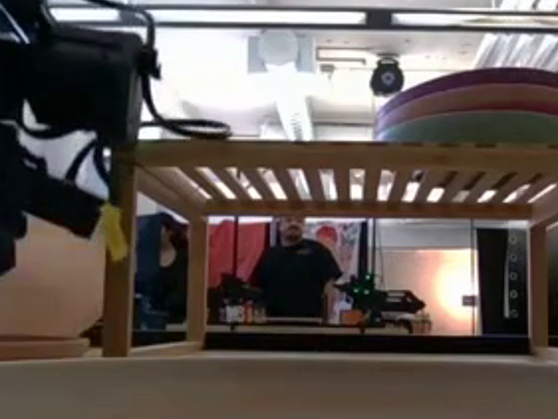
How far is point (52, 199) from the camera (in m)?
0.428
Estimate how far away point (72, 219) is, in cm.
43.6
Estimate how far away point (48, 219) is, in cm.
42.9
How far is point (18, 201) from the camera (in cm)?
41.5
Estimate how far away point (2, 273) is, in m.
0.361
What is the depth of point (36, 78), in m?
0.395
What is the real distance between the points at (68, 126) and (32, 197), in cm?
5.2
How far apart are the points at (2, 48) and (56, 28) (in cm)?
3.6
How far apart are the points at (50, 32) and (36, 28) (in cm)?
0.9
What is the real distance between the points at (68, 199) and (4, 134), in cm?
5.5
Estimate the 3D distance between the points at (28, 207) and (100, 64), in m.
0.106
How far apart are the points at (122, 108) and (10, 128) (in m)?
0.075
